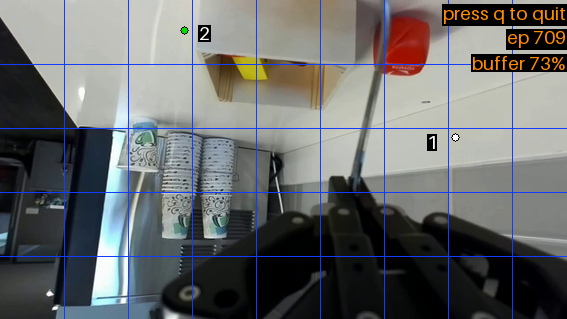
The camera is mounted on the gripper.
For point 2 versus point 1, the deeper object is point 1.
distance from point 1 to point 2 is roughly 0.437 m
